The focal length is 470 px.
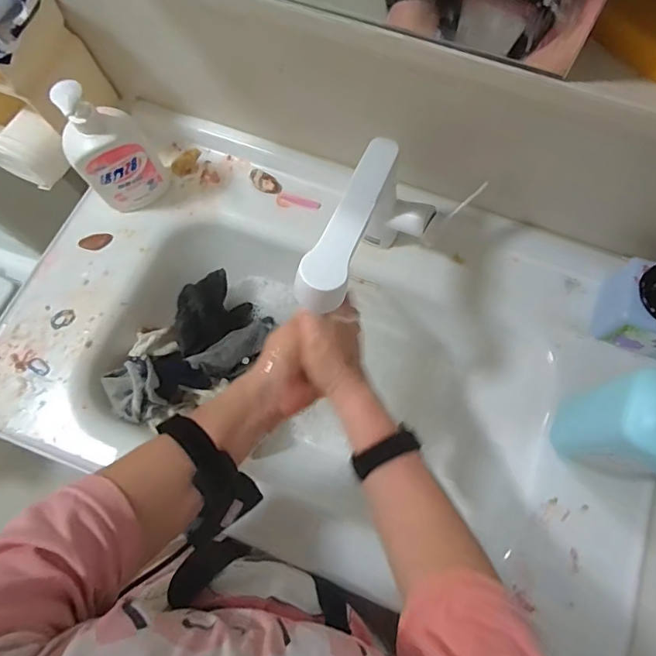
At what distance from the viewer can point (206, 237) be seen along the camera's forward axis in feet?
2.249

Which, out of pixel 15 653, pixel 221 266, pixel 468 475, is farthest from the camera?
pixel 221 266

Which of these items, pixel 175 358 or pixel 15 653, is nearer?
pixel 15 653

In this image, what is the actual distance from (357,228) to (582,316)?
35.9 cm

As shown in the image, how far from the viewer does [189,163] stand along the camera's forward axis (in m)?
0.680

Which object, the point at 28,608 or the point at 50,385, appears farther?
the point at 50,385

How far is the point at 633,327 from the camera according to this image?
19.79 inches

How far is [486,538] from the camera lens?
1.808ft

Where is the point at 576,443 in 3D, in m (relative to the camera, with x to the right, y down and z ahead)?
(0.266, 0.120, 0.492)

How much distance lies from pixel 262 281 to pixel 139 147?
0.263 meters

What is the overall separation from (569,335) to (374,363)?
268 millimetres

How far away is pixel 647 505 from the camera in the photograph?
52.2cm

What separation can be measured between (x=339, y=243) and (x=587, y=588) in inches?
17.99

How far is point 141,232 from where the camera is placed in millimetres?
654

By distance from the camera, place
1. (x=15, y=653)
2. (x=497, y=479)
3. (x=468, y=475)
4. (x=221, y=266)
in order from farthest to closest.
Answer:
(x=221, y=266), (x=468, y=475), (x=497, y=479), (x=15, y=653)

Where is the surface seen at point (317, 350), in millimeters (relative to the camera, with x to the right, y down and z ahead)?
(-9, 19, 456)

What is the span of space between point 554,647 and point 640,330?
0.344 metres

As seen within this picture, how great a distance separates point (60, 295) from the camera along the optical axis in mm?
639

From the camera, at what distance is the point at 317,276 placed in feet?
1.279

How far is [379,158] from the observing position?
0.433 metres

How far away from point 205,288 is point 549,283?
479 millimetres

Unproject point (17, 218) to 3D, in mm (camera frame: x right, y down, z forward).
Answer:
(-612, -224, 957)

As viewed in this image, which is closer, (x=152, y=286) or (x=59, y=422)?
(x=59, y=422)
